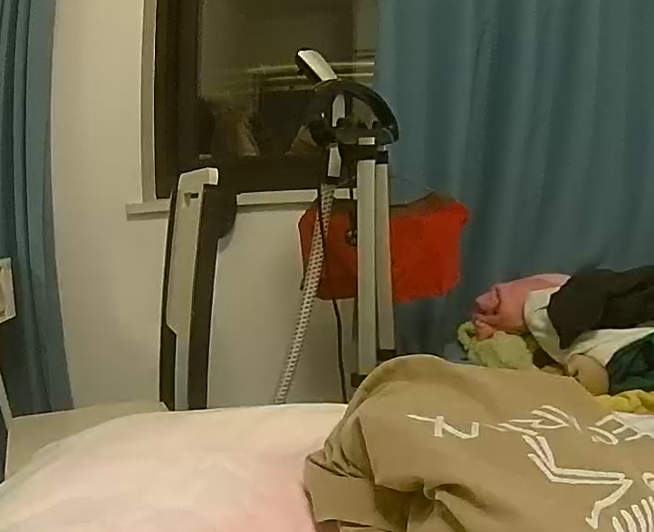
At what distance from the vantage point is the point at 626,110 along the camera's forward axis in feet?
5.288

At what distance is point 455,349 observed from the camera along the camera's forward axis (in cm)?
155.3

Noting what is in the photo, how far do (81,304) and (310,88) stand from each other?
889 millimetres

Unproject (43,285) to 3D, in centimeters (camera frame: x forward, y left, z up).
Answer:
(182.2, 81.0, -2.0)

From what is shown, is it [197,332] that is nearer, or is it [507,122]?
[197,332]

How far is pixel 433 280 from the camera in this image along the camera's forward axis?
4.433ft

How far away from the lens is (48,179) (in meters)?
1.828

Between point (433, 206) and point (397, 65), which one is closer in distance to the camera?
point (433, 206)

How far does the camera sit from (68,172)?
73.47 inches

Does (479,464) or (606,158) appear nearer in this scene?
(479,464)

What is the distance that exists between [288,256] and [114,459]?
1237mm

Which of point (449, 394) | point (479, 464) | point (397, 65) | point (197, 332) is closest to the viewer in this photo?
point (479, 464)

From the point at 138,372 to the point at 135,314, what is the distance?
0.171m

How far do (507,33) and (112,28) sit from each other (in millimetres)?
1080

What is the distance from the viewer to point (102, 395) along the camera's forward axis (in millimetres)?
1912

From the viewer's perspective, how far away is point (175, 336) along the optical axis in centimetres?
151.4

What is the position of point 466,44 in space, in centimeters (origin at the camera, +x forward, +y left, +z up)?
(160.1, -32.2, 56.0)

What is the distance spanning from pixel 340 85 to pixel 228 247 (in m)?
0.759

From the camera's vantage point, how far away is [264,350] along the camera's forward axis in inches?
72.40

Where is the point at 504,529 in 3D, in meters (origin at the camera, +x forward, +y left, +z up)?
(0.357, -0.101, -0.149)

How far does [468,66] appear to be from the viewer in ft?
5.274

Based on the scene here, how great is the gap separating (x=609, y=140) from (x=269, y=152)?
91.7 centimetres

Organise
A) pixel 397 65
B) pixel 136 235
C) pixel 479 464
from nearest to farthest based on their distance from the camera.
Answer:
1. pixel 479 464
2. pixel 397 65
3. pixel 136 235
